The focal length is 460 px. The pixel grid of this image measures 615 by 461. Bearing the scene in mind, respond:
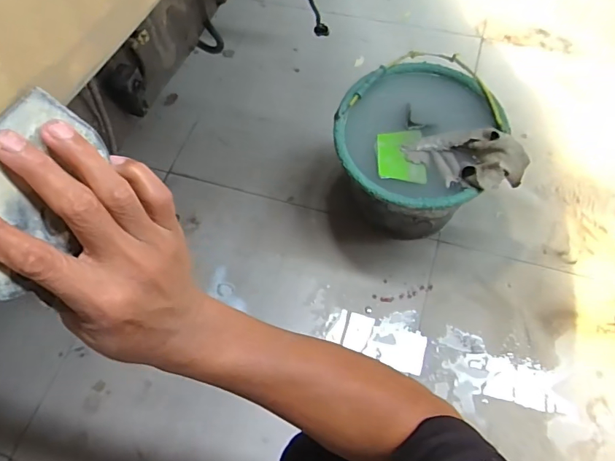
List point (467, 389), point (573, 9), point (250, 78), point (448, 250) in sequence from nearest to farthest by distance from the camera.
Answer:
point (467, 389) < point (448, 250) < point (250, 78) < point (573, 9)

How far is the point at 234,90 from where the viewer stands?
3.772 feet

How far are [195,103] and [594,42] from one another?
1082 millimetres

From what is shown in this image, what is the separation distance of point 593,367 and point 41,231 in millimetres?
841

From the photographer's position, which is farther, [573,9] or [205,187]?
[573,9]

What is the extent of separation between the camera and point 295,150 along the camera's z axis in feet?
3.418

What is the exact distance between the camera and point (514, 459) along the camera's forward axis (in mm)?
750

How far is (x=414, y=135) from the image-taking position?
78.6 centimetres

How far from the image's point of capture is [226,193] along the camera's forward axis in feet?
3.255

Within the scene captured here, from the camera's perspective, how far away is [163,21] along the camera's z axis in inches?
22.45

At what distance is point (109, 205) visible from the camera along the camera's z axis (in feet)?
0.786

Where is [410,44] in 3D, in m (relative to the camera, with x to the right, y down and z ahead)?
(0.268, -0.484, 1.193)

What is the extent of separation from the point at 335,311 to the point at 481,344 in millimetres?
262

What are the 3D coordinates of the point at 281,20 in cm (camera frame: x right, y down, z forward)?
(-7.2, -57.7, 125.9)

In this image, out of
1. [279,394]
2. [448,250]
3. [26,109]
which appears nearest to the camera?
[26,109]

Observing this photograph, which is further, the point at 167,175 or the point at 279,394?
the point at 167,175

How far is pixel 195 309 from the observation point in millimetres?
308

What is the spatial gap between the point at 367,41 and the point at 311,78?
200mm

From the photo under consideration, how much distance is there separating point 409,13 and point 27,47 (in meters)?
1.214

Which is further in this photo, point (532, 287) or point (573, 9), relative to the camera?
point (573, 9)

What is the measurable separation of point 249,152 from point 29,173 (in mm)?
842

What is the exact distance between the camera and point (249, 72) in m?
1.175

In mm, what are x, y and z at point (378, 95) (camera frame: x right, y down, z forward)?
(127, -241, 821)
